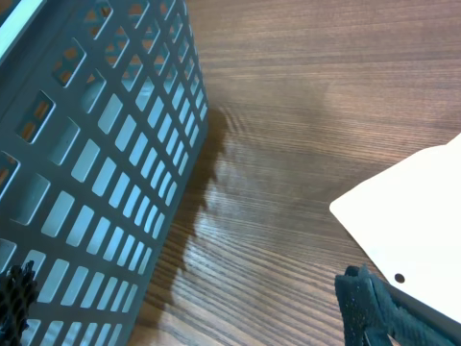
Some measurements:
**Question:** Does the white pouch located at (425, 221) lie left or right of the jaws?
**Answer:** Hmm, right.

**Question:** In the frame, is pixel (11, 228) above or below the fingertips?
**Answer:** In the frame, pixel (11, 228) is above the fingertips.

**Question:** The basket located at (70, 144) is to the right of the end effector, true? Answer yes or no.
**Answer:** No

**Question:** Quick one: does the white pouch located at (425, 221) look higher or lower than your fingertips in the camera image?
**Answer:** The white pouch located at (425, 221) is higher in the camera image.

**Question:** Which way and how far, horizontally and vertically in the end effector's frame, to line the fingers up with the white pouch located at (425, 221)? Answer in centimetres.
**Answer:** The gripper should go 20.1 cm right and 7.7 cm down.

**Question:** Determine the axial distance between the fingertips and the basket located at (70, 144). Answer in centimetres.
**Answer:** About 10.1 cm along the axis.

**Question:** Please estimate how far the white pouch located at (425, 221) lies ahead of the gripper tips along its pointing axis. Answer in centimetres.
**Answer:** Looks like 14.4 cm.

